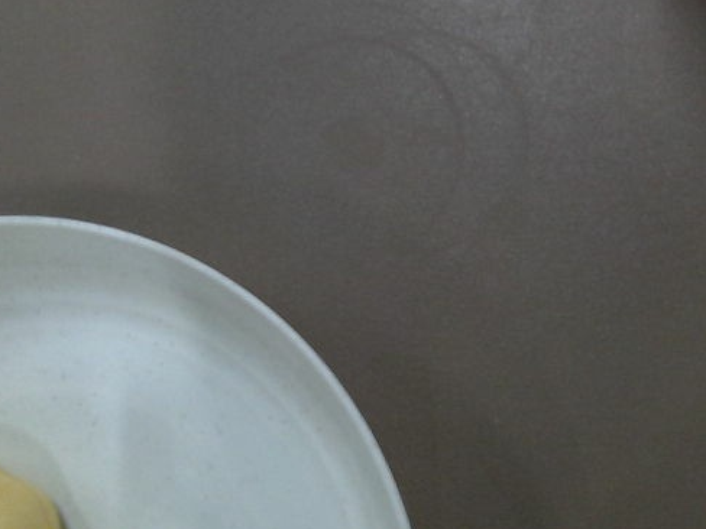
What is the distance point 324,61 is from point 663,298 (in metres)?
0.103

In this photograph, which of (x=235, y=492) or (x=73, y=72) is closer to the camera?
(x=235, y=492)

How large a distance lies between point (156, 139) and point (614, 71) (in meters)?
0.118

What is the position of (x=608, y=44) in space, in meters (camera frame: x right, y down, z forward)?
(0.063, -0.054, 0.167)

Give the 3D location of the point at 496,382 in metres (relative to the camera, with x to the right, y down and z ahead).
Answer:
(0.036, 0.029, 0.164)

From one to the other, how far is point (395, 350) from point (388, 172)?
0.149 feet

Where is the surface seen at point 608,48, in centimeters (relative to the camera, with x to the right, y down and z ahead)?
(6.3, -5.3, 16.7)

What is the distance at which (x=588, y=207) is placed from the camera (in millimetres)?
164

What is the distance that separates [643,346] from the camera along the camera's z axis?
0.524 ft

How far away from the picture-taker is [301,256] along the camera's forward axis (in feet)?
0.567

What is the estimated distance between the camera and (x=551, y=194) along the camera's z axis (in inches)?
6.52

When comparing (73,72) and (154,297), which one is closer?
(154,297)

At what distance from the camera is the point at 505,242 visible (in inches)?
6.54

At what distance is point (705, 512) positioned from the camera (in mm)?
155

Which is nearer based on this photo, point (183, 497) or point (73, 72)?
point (183, 497)

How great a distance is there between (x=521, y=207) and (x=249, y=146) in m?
0.072

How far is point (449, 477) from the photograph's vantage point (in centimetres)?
16.3

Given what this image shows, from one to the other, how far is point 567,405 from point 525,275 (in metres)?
0.033

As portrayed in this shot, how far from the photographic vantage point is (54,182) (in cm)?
18.4

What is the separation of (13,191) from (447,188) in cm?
11.8

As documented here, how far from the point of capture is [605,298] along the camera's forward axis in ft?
0.531
